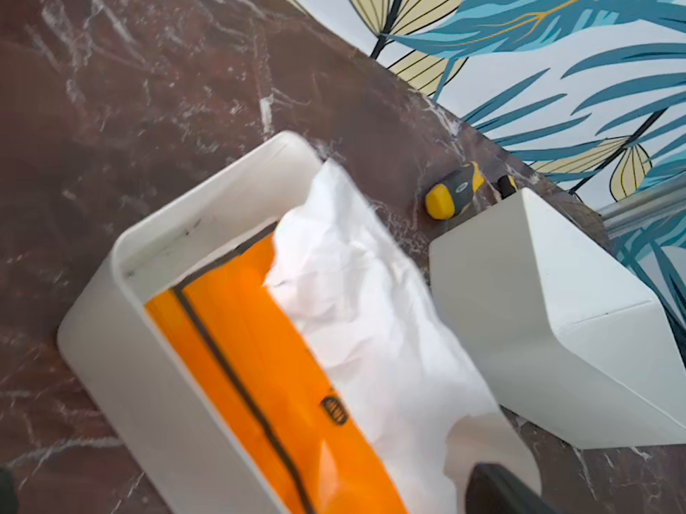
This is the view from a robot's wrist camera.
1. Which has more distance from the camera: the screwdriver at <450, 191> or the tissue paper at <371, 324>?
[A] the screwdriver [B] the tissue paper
A
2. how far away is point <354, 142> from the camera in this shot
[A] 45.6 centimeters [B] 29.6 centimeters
A
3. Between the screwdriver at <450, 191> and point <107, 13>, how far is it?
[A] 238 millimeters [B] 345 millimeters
B
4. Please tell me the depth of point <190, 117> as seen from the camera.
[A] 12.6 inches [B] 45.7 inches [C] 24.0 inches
A
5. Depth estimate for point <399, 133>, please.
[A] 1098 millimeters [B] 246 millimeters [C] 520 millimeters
C
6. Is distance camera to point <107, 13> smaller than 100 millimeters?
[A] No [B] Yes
A
